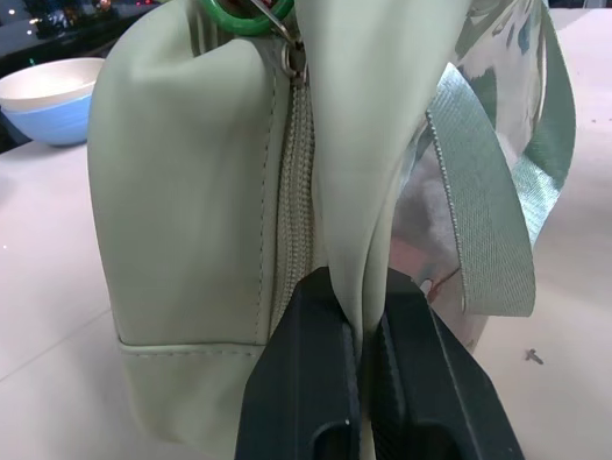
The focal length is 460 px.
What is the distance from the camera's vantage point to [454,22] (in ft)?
0.270

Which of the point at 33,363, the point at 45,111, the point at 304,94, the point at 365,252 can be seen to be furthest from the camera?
the point at 45,111

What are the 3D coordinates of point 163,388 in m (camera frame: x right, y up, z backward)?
(-0.039, -0.044, -0.124)

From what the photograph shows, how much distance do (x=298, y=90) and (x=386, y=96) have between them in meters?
0.031

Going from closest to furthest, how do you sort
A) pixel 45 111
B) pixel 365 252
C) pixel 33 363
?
pixel 365 252, pixel 33 363, pixel 45 111

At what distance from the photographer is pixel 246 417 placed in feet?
0.200

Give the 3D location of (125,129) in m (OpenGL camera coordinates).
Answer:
(-0.040, 0.022, -0.102)

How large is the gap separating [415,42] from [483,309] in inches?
2.94

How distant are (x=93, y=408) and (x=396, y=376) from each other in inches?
8.30

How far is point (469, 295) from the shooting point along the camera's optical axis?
120 mm

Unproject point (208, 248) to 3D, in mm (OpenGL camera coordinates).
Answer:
(-23, -4, -109)

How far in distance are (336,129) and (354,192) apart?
0.011 metres

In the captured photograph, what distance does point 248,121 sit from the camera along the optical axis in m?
0.100

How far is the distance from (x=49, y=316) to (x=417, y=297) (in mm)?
285

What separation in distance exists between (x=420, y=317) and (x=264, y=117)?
0.055 m

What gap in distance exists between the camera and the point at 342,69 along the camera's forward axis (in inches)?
2.90

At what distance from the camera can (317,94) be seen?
2.95 inches

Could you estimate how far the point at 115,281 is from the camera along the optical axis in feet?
0.372

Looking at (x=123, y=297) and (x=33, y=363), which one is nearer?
(x=123, y=297)

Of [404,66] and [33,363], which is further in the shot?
[33,363]

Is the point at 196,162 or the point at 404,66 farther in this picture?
the point at 196,162

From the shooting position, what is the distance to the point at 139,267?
0.111 m

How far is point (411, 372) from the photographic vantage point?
0.203 ft
